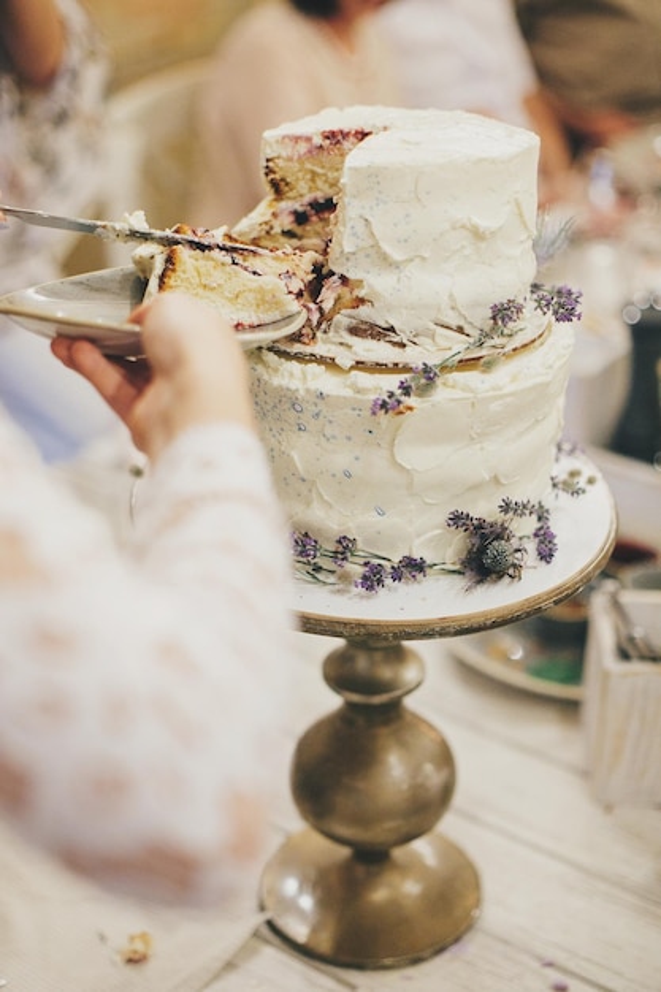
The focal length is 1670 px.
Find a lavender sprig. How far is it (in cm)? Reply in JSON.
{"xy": [482, 339], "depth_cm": 102.4}
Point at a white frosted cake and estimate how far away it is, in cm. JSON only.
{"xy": [405, 344], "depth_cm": 103.0}
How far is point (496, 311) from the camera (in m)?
1.036
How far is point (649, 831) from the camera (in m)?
1.246
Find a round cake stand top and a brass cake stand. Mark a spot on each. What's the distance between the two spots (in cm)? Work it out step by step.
Round cake stand top: at (477, 601), depth ≈ 102.7 cm
Brass cake stand: at (400, 761), depth ≈ 115.1 cm
Difference across the image ≈ 12.6 cm
Depth difference = 115.1 − 102.7 = 12.4 cm
Straight-line distance = √(difference across the image² + depth difference²) = √(12.6² + 12.4²) = 17.7 cm
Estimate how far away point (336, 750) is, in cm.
116.3
